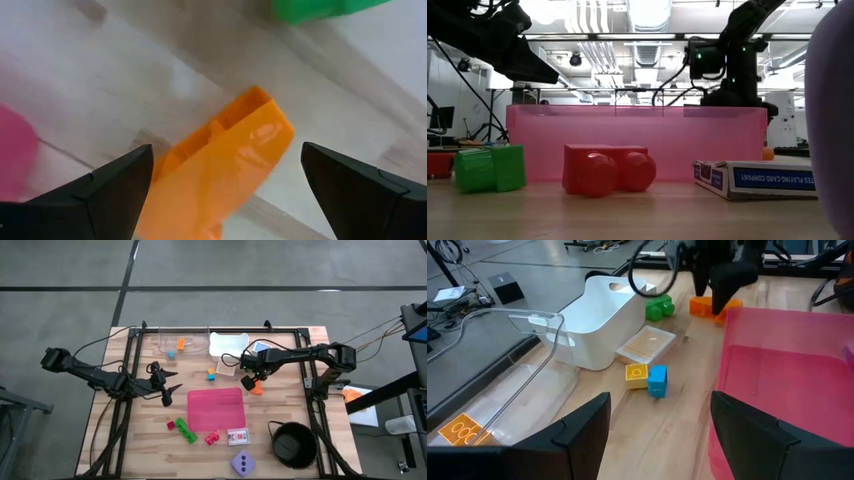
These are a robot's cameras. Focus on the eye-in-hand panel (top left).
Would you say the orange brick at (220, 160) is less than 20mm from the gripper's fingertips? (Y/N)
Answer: Y
